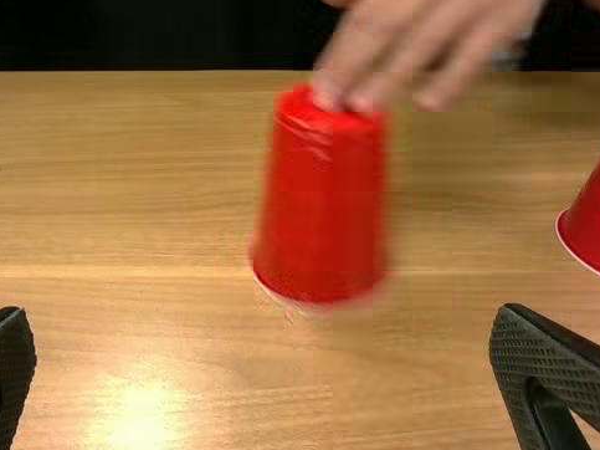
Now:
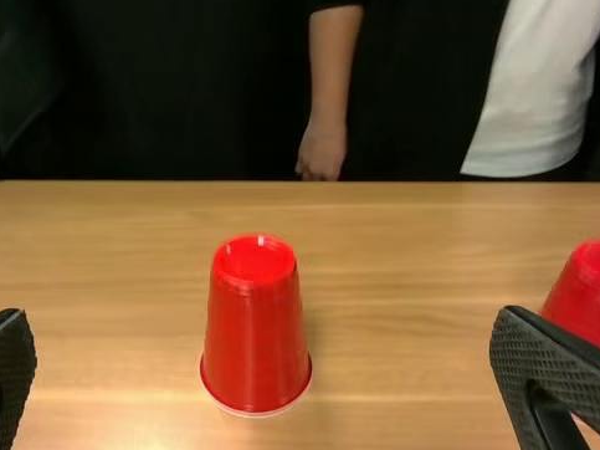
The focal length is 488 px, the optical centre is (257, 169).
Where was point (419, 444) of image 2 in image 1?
[451, 319]
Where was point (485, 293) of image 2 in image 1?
[519, 171]
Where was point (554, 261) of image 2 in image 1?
[596, 142]
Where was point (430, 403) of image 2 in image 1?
[462, 277]
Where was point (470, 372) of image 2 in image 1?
[508, 246]
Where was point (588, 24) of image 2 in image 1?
out of view
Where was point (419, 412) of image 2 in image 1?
[449, 286]
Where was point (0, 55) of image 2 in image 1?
out of view
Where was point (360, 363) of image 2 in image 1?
hidden
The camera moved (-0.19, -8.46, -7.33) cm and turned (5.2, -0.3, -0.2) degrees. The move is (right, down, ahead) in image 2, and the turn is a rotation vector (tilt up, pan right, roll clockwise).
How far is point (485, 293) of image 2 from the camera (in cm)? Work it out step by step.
Same point in image 1: (519, 171)
Lens distortion: small
With the camera's turn undone = (519, 171) rotated by (-5.2, 0.3, 0.2) degrees = (523, 216)
Shift in y = 216 - 293 = -77 px
Pixels from centre = 216 - 169 = 47 px
Depth = (focal length * move down - pixels from centre * move ahead) / shift = (488 * (-8.46) - 47 * (-7.33)) / (-77) = (-4128.48 - (-344.51)) / (-77) = -3783.97 / (-77) = 49.1 cm
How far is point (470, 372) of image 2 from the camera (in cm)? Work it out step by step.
Same point in image 1: (508, 246)
Lens distortion: small
With the camera's turn undone = (508, 246) rotated by (-5.2, 0.3, 0.2) degrees = (516, 293)
Shift in y = 293 - 372 = -79 px
Pixels from centre = 293 - 169 = 124 px
Depth = (focal length * move down - pixels from centre * move ahead) / shift = (488 * (-8.46) - 124 * (-7.33)) / (-79) = (-4128.48 - (-908.92)) / (-79) = -3219.56 / (-79) = 40.8 cm
